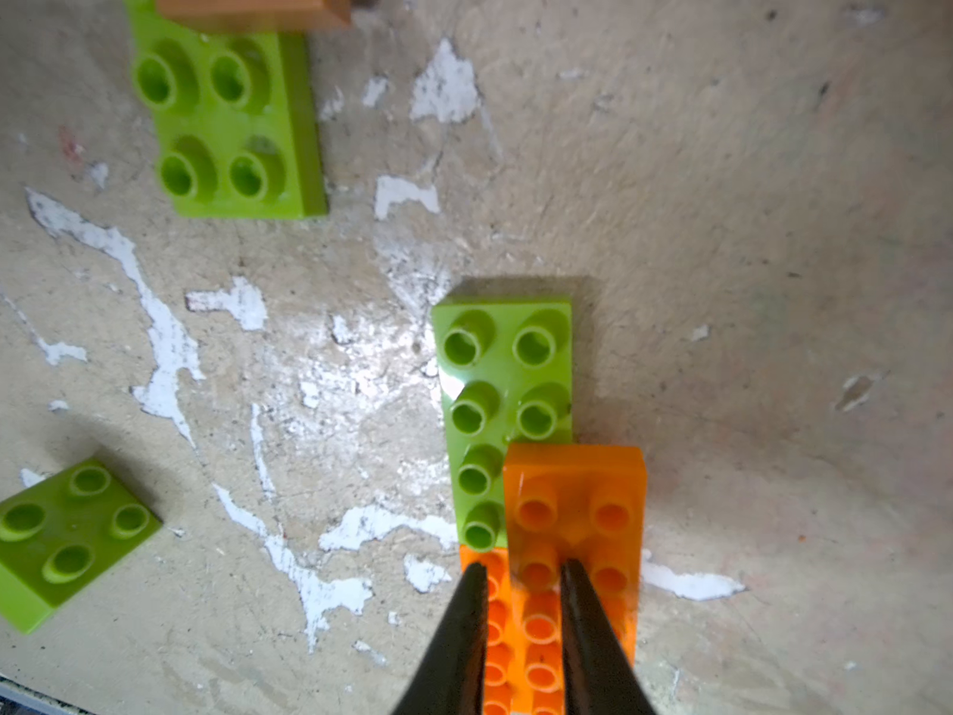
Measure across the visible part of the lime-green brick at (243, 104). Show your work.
Actual size ≈ 3.3 cm
Endpoints: (153, 117), (311, 95)
Size in pixels = √((311 − 153)² + (117 − 95)²) = 160 px
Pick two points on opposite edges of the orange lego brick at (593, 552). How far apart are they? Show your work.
Actual size ≈ 3.0 cm
Endpoints: (510, 547), (640, 556)
Size in pixels = √((640 − 510)² + (556 − 547)²) = 130 px
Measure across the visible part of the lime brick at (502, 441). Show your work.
Actual size ≈ 6.2 cm
Endpoints: (501, 298), (503, 546)
Size in pixels = √((503 − 501)² + (546 − 298)²) = 248 px
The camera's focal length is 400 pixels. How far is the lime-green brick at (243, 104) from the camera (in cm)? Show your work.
Distance = focal length × actual size / size in pixels = 400 × 3.3 / 160 = 8.2 cm
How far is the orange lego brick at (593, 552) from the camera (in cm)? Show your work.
Distance = focal length × actual size / size in pixels = 400 × 3.0 / 130 = 9.2 cm
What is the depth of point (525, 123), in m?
0.085
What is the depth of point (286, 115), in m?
0.081
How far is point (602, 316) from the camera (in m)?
0.096
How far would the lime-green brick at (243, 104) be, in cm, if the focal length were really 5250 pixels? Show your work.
Distance = focal length × actual size / size in pixels = 5250 × 3.3 / 160 = 108.3 cm
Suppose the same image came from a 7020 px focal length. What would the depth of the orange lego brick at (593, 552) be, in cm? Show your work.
Distance = focal length × actual size / size in pixels = 7020 × 3.0 / 130 = 162.0 cm
